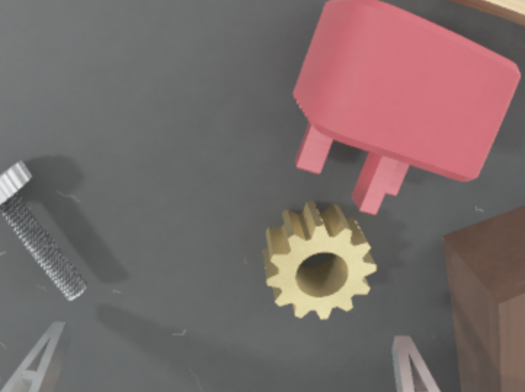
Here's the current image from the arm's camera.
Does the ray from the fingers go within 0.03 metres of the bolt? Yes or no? no
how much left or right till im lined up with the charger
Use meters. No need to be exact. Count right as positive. +0.04
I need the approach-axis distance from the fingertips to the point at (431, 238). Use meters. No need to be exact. 0.03
